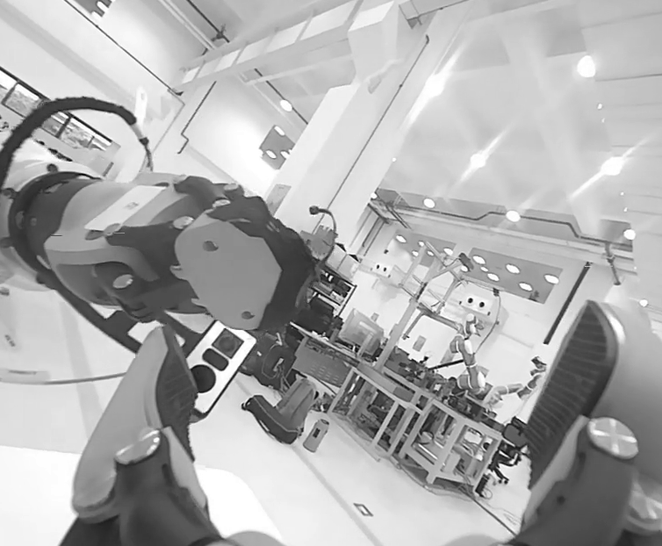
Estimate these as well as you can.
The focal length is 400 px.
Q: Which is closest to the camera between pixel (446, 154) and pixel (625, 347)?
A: pixel (625, 347)
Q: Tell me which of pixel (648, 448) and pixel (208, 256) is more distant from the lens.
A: pixel (208, 256)
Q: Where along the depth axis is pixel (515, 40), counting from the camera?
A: 14.3 ft
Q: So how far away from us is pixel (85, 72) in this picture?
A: 22.2 ft
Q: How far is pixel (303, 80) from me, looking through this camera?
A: 22.1 ft
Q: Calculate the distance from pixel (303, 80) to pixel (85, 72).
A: 11.1 ft
